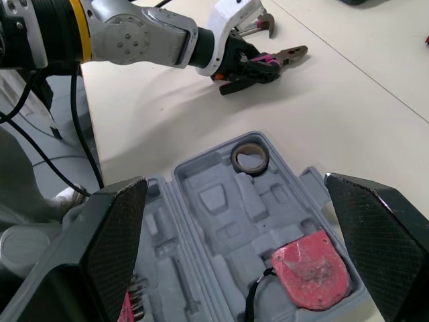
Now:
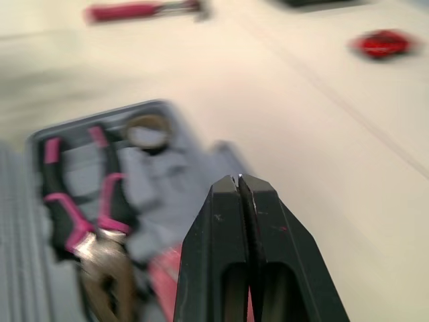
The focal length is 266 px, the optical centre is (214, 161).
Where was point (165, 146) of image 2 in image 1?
[264, 169]
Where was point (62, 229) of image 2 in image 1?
[210, 234]
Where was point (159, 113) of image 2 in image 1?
[255, 141]
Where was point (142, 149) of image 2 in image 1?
[247, 173]
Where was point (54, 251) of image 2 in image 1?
[209, 248]
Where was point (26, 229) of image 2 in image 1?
[190, 234]
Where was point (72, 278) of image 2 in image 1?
[224, 264]
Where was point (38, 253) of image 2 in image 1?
[202, 249]
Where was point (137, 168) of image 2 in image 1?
[247, 188]
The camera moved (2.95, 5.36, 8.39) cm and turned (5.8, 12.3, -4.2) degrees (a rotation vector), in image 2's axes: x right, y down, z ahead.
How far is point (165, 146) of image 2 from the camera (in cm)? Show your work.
Match in image 1: (264, 169)
Lens distortion: small
With the camera's turn undone = (264, 169) rotated by (-5.8, -12.3, 4.2) degrees = (205, 197)
Disparity in y = 197 - 146 = 51 px
Pixels from centre = 197 - 161 = 36 px
Depth = (focal length · move down - pixels from centre · move ahead) / disparity = (266 · 5.36 - 36 · 8.39) / 51 = (1425.76 - 302.04) / 51 = 1123.72 / 51 = 22.0 cm
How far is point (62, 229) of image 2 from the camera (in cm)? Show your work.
Match in image 1: (210, 234)
Lens distortion: small
With the camera's turn undone = (210, 234) rotated by (-5.8, -12.3, 4.2) degrees = (144, 264)
Disparity in x = 144 - 62 = 82 px
Pixels from centre = 144 - 214 = -70 px
Depth = (focal length · move right - pixels from centre · move ahead) / disparity = (266 · 2.95 - (-70) · 8.39) / 82 = (784.7 - (-587.3)) / 82 = 1372 / 82 = 16.7 cm
